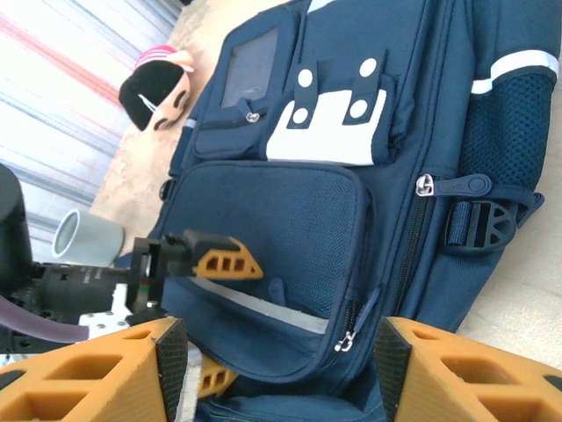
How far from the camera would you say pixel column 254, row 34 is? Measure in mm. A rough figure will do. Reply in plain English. From the lens, pixel column 254, row 34 is about 396 millimetres away.
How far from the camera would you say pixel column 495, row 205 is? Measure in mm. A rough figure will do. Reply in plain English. From the lens, pixel column 495, row 205 is about 187 millimetres away.
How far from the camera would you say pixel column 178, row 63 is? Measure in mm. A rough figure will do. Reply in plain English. From the lens, pixel column 178, row 63 is about 567 millimetres away.
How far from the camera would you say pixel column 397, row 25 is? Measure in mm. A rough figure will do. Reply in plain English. From the lens, pixel column 397, row 25 is about 254 millimetres away.
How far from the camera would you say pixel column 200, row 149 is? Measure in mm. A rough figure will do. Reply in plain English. From the lens, pixel column 200, row 149 is about 384 millimetres away.
